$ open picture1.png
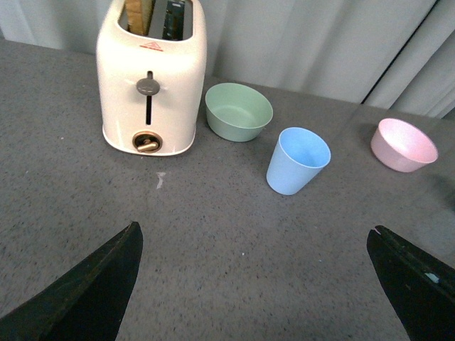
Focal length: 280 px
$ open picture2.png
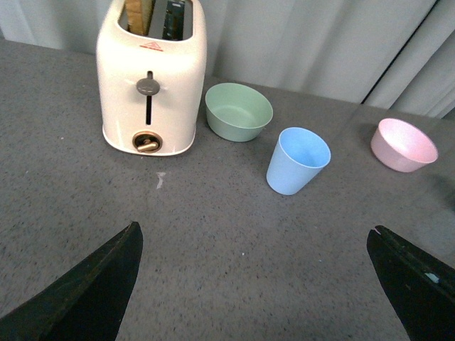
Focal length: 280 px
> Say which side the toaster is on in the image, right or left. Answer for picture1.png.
left
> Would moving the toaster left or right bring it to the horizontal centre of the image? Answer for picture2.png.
right
